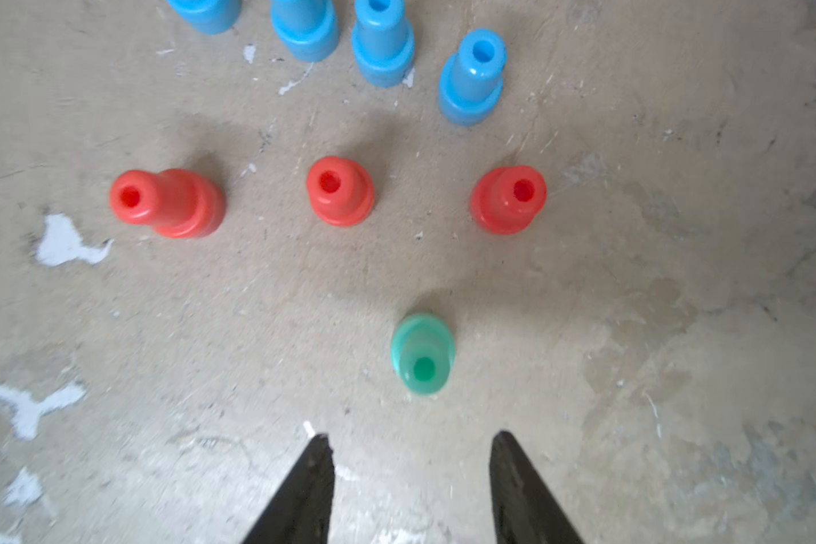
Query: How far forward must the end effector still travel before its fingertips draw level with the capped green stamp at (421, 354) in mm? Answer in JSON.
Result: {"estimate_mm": 38}
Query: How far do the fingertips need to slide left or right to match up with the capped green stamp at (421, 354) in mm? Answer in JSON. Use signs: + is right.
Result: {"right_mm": 3}
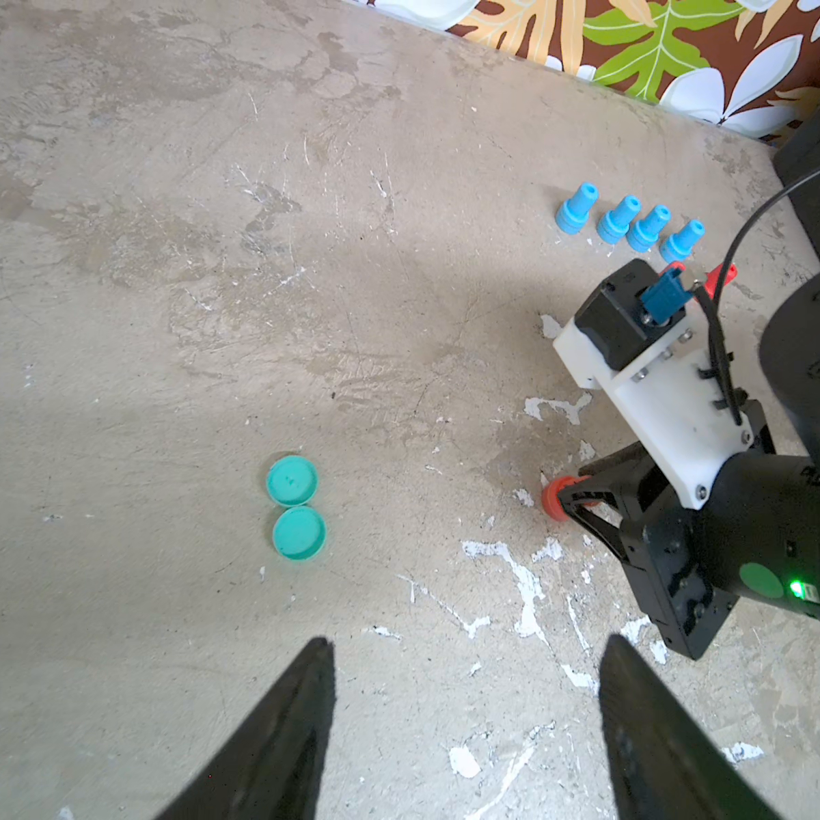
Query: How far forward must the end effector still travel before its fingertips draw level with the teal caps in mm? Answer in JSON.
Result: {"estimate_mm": 143}
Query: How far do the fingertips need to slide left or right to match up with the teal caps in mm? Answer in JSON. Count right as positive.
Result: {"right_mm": -98}
